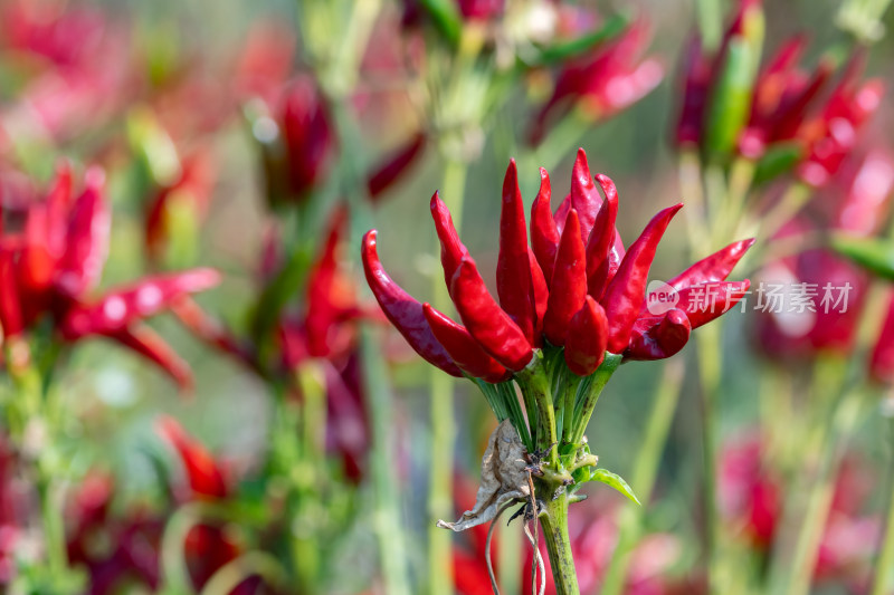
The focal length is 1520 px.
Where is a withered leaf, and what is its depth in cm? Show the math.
Pixel: (496, 478)
Edge pixels: (464, 530), (517, 433)
Apparent size = sqrt((517 - 464)^2 + (530 - 433)^2) = 111 px
True size ≈ 3.1 cm
Depth = focal length * true size / apparent size = 1520 * 3.1 / 111 = 42.5 cm
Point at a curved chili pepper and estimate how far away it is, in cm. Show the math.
Pixel: (514, 258)
Edge pixels: (510, 162), (528, 341)
Apparent size = sqrt((528 - 510)^2 + (341 - 162)^2) = 180 px
True size ≈ 5.0 cm
Depth = focal length * true size / apparent size = 1520 * 5.0 / 180 = 42.2 cm
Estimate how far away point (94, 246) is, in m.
0.61
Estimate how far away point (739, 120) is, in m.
0.63
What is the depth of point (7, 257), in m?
0.58
